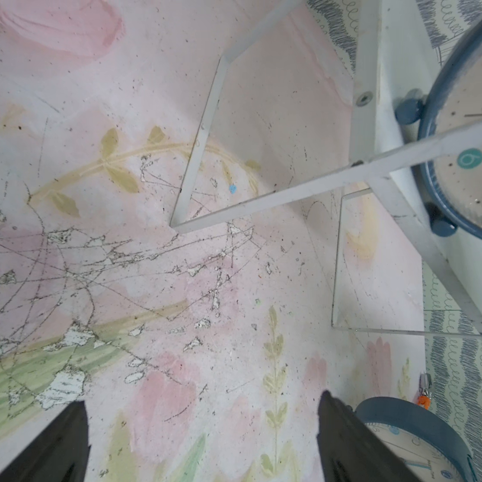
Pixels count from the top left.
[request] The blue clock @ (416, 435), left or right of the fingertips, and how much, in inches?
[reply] Just about 8.9 in right.
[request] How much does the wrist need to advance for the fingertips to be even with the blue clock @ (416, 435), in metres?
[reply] Around 0.133 m to go.
